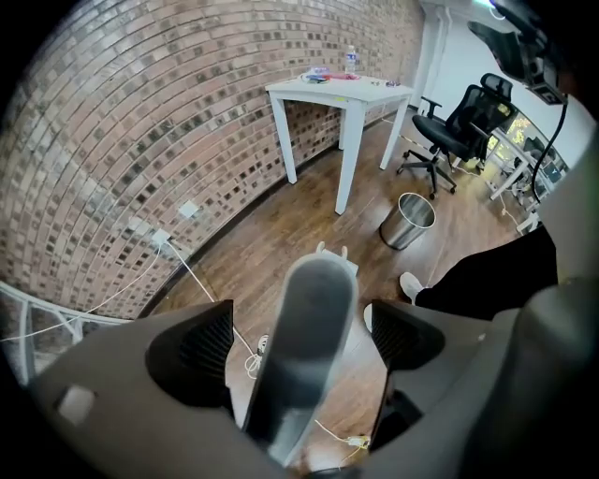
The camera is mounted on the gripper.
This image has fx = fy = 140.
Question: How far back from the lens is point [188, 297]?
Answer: 82.1 centimetres

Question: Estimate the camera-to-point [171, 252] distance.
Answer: 73.8 centimetres

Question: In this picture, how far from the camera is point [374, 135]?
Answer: 153.8 centimetres

